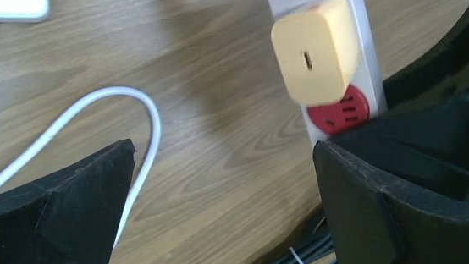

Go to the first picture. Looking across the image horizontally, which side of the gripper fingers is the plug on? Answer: right
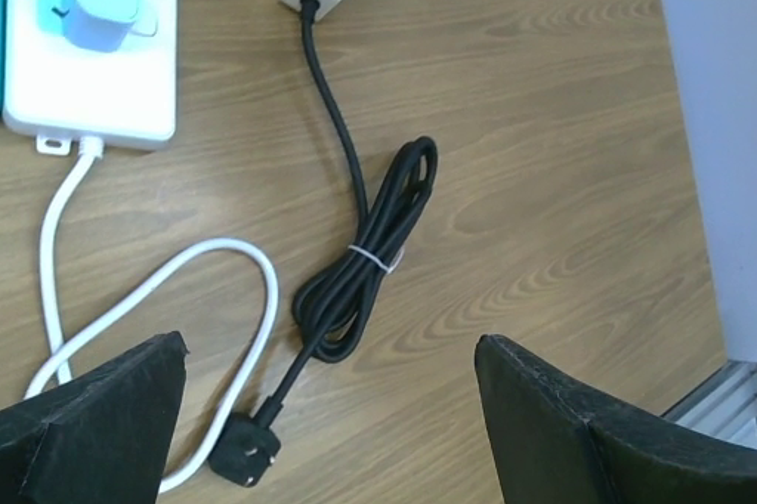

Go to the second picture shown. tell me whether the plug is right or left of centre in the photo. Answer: left
